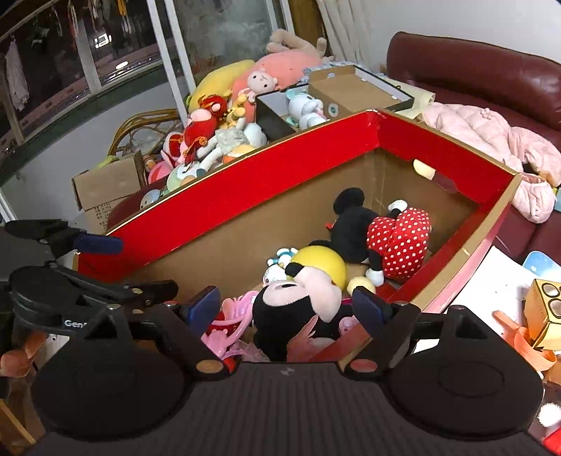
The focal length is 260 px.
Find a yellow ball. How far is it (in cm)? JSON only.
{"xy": [320, 257], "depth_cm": 40.0}
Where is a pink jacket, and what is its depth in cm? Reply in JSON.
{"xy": [480, 127], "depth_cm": 66.8}
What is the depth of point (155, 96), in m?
2.147
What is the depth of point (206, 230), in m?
0.349
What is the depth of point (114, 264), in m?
0.296
